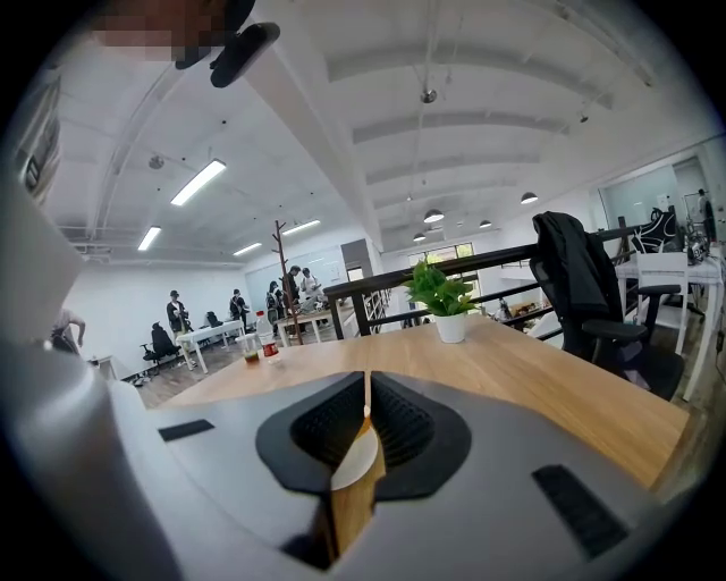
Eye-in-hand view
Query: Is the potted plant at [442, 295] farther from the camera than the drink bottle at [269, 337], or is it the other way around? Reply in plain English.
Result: From the camera's viewpoint, the farther of the potted plant at [442, 295] and the drink bottle at [269, 337] is the drink bottle.
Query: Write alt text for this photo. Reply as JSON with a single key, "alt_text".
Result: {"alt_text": "Wide-angle view from a gripper over a wooden table with a potted plant and a bottle, in a white-walled office with people in the background."}
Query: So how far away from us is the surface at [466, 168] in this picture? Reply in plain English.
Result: Along the camera's viewing axis, the surface at [466, 168] is 3.88m out.
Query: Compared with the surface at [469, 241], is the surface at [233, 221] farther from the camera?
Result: no
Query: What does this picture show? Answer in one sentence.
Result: A gripper with black fingers is in front of a wooden table holding a green plant in a white pot and a drink bottle, with office chairs, desks and several people in the large white room beyond.
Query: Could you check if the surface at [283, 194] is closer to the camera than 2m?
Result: no
